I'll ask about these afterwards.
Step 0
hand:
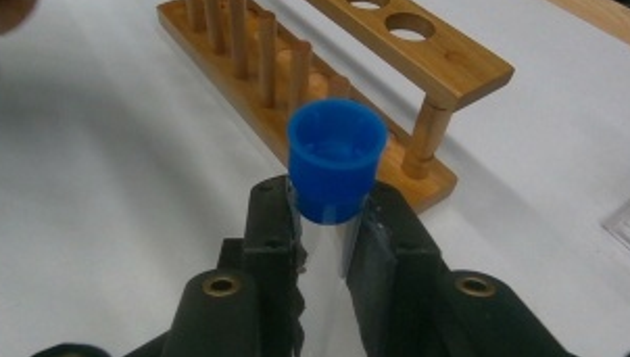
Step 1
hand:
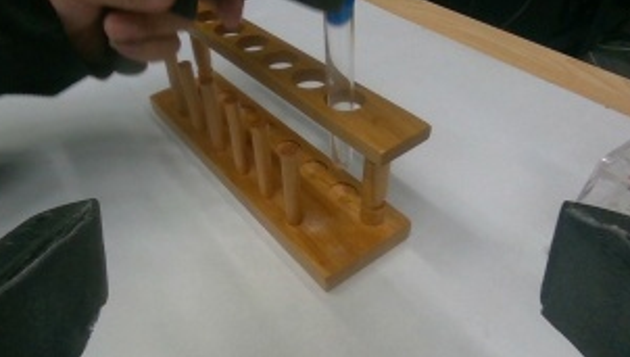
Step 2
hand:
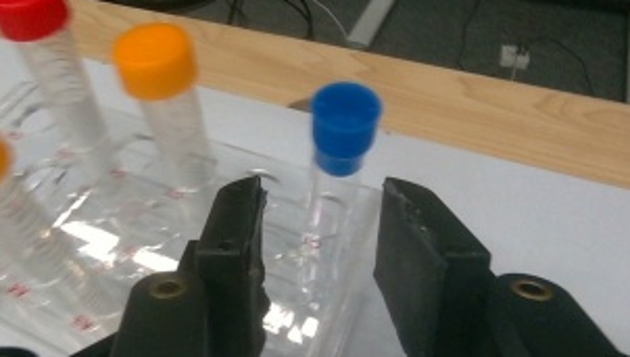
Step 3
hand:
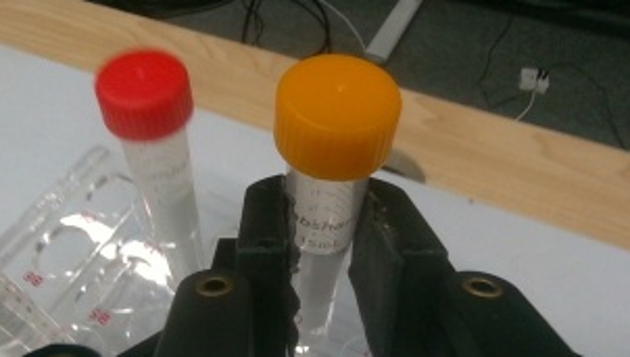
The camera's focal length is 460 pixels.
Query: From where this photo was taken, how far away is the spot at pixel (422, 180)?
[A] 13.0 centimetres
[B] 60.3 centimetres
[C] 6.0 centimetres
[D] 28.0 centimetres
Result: [D]
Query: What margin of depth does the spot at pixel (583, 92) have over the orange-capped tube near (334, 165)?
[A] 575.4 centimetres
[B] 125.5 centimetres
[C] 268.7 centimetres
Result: [B]
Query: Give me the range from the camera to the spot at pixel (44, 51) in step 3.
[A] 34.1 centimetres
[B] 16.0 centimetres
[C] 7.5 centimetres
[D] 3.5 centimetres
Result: [A]
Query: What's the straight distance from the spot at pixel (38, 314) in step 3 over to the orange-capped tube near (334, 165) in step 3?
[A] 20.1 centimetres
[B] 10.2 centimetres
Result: [B]
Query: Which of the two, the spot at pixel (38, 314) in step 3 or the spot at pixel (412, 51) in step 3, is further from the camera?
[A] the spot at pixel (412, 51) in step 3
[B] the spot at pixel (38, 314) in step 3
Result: [A]
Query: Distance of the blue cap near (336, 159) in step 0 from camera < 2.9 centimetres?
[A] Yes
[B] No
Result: [B]
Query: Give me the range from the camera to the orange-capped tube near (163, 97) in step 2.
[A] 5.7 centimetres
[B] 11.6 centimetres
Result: [B]
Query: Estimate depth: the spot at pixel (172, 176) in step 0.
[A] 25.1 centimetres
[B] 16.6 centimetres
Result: [A]
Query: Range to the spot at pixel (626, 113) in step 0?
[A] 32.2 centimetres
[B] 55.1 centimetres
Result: [A]
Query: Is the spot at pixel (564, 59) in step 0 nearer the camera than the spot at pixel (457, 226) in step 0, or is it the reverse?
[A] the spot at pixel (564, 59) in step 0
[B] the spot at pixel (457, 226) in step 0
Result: [B]
